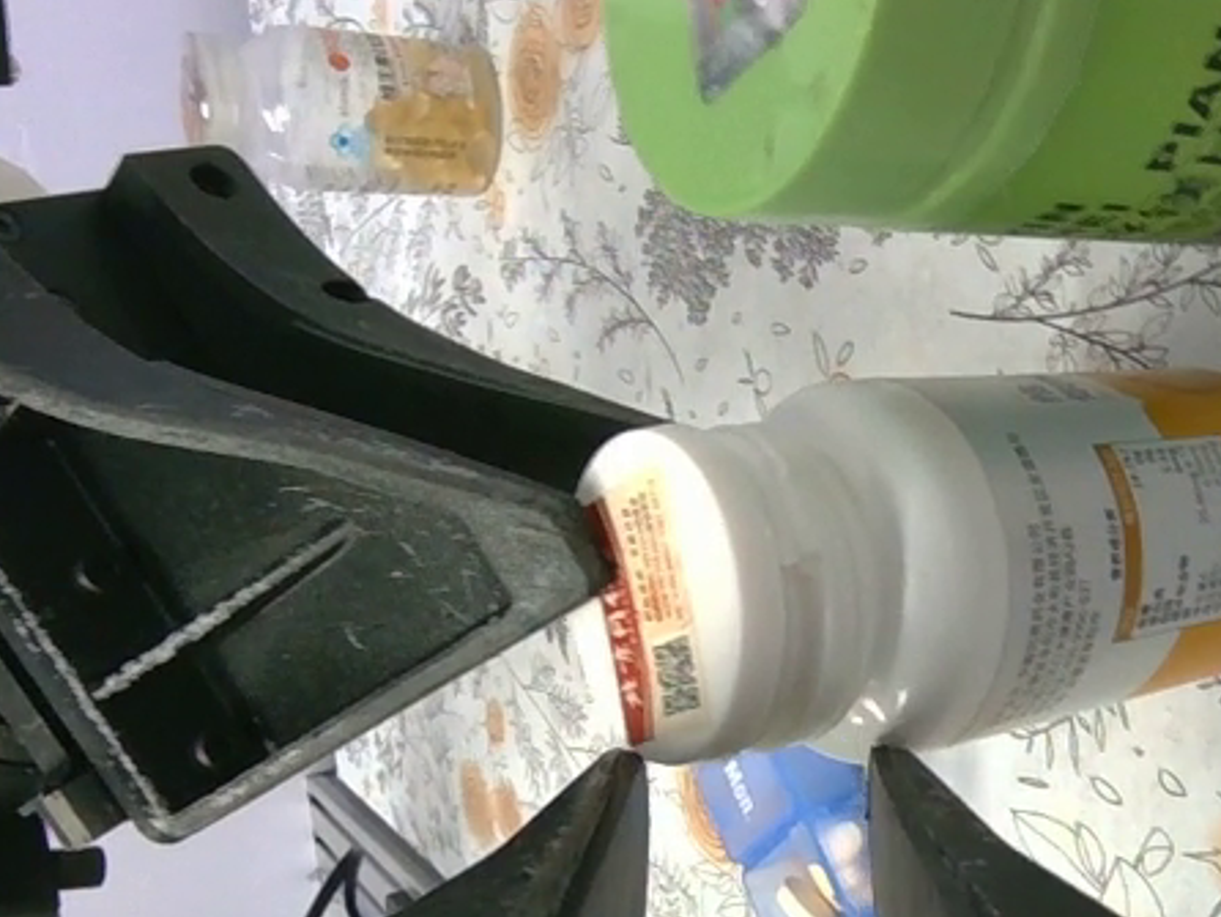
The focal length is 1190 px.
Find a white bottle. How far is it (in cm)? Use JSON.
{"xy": [934, 562], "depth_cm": 13.9}
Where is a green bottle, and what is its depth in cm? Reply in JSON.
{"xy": [1126, 97], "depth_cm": 11.4}
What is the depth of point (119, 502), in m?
0.168
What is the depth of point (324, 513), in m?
0.153
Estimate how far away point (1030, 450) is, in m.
0.148
